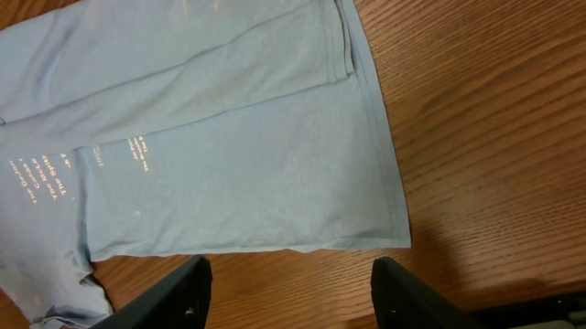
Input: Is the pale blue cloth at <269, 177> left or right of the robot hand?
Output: Left
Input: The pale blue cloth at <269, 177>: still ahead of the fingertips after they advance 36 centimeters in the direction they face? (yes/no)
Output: No
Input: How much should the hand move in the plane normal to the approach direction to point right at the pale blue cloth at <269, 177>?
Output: 2.2 centimeters to the left; 6.3 centimeters down
